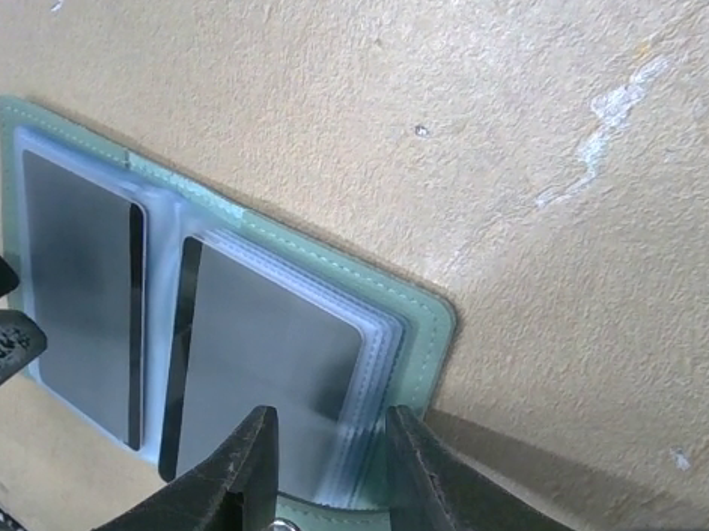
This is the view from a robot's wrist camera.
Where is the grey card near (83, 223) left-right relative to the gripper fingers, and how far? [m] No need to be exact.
Left by 0.07 metres
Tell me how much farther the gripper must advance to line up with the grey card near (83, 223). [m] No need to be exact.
0.06 metres
